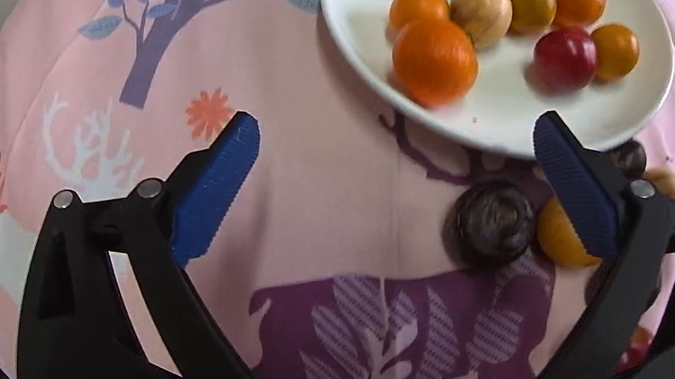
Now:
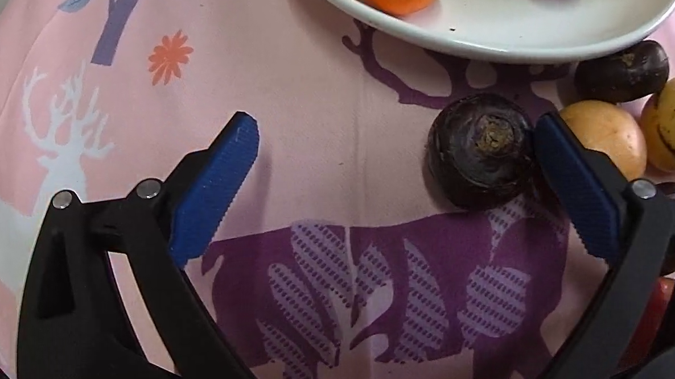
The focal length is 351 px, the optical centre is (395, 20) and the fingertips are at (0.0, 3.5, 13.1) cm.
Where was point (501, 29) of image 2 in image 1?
[514, 123]
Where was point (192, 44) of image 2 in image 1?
[232, 105]
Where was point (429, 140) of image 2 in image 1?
[449, 211]
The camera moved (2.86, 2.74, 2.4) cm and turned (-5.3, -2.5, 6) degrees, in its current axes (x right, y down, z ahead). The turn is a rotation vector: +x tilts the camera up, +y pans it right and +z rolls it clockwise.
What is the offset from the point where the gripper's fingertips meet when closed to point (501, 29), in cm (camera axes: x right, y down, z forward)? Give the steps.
In image 1: (514, 123)
Lens distortion: too large to triangulate
Depth by eye ≈ 15.7 cm
Right of the camera ≈ 4.9 cm
Down from the camera ≈ 0.4 cm
From the fingertips = (right, down, depth) - fingertips = (4.9, 0.4, 15.7) - (0.0, 3.5, 13.1) = (4.9, -3.1, 2.6) cm
Between the fingers? no
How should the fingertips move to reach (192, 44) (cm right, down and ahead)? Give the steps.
In image 1: (232, 105)
Lens distortion: too large to triangulate
Depth by eye ≈ 16.6 cm
Right of the camera ≈ -11.0 cm
Down from the camera ≈ 1.3 cm
From the fingertips = (right, down, depth) - fingertips = (-11.0, 1.3, 16.6) - (0.0, 3.5, 13.1) = (-11.0, -2.2, 3.5) cm
Between the fingers? no
